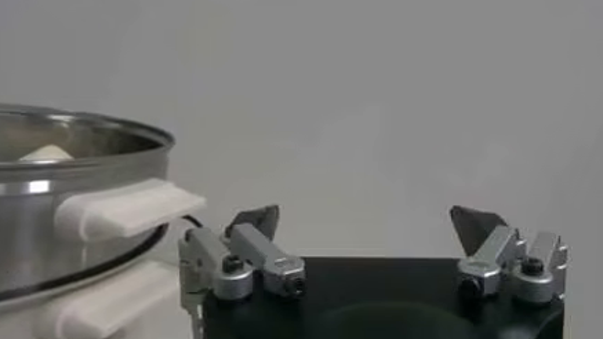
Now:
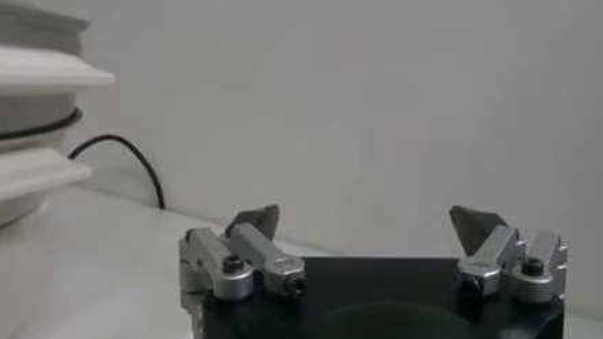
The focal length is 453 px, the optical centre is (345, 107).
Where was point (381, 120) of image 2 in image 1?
[427, 193]
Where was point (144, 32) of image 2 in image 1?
[203, 114]
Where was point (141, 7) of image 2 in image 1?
[200, 91]
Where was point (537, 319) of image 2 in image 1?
on the gripper
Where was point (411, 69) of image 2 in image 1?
[454, 144]
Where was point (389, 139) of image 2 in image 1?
[436, 211]
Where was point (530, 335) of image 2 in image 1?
on the gripper
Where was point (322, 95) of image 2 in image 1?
[370, 170]
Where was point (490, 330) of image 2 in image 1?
on the gripper
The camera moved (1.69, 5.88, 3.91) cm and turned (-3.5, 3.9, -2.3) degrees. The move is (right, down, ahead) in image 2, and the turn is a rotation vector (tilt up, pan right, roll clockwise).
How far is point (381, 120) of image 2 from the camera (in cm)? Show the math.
Match in image 1: (427, 193)
Lens distortion: small
Without the rotation = (427, 193) rotated by (3.5, -3.9, 2.3) degrees = (392, 166)
Shift in y = 166 - 120 = 46 px
Pixels from centre = 166 - 107 = 59 px
Depth = (focal length * move down - pixels from centre * move ahead) / shift = (453 * 5.88 - 59 * 3.91) / 46 = (2663.64 - 230.69) / 46 = 2432.95 / 46 = 52.9 cm
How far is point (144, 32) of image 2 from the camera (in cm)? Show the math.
Match in image 1: (203, 114)
Lens distortion: small
Without the rotation = (203, 114) rotated by (3.5, -3.9, 2.3) degrees = (169, 80)
Shift in y = 80 - 32 = 48 px
Pixels from centre = 80 - 107 = -27 px
Depth = (focal length * move down - pixels from centre * move ahead) / shift = (453 * 5.88 - (-27) * 3.91) / 48 = (2663.64 - (-105.57)) / 48 = 2769.21 / 48 = 57.7 cm
